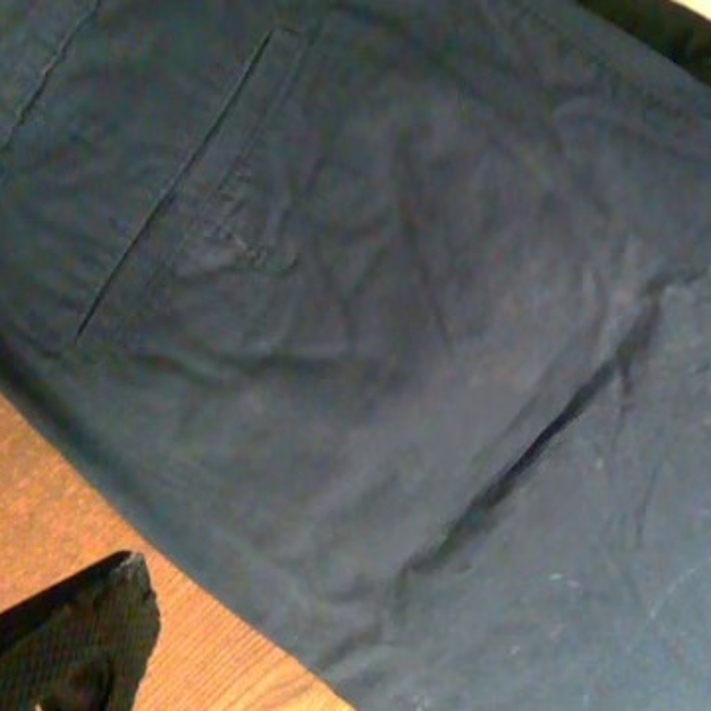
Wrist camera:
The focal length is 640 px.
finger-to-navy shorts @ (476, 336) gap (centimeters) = 17
